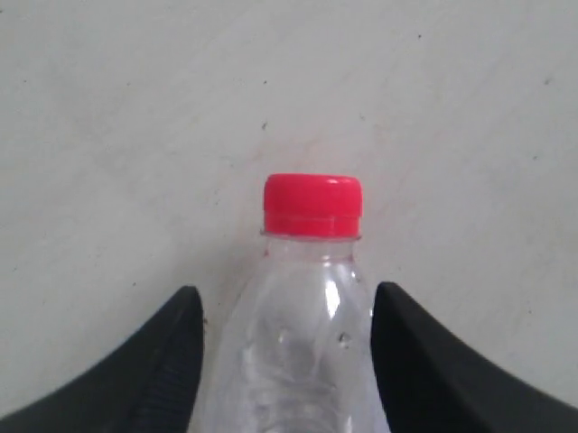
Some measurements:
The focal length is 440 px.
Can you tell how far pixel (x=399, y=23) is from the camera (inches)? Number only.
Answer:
6.4
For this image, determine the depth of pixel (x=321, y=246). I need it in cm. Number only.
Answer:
16.3
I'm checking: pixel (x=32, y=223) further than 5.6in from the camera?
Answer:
Yes.
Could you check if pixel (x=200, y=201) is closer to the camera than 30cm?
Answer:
Yes.
